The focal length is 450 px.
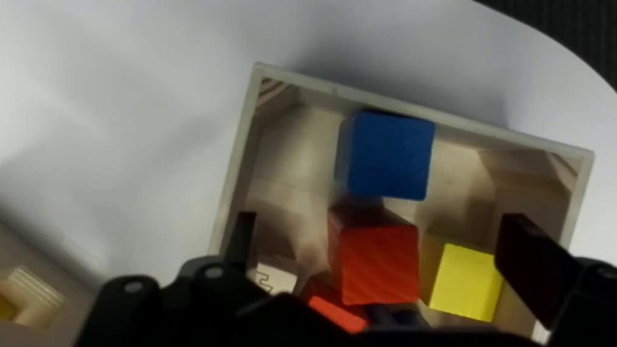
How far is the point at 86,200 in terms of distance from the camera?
22.7cm

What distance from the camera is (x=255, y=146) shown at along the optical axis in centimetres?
20.6

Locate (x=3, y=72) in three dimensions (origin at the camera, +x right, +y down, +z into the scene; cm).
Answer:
(-15.4, -5.1, 22.0)

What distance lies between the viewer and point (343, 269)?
169 millimetres

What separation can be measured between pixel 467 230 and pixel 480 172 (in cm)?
3.0

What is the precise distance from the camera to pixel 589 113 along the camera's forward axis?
233 millimetres

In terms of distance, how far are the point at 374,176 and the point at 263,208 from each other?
2.99 inches

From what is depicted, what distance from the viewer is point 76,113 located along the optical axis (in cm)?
22.3

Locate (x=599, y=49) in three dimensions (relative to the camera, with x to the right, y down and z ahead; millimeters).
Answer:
(625, -268, 994)

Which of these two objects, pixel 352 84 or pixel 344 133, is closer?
pixel 344 133

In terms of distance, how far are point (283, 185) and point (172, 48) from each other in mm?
89

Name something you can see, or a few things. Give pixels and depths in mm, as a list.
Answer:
- yellow block (467, 282): 204 mm
- red block (379, 264): 170 mm

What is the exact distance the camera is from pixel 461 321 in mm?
229

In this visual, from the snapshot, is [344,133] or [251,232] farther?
[344,133]

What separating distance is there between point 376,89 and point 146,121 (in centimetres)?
11.8

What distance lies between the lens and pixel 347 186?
0.173 meters

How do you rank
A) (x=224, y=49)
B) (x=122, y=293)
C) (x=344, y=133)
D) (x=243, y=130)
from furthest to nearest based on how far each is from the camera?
1. (x=224, y=49)
2. (x=344, y=133)
3. (x=243, y=130)
4. (x=122, y=293)

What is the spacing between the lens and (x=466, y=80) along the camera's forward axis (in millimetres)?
230
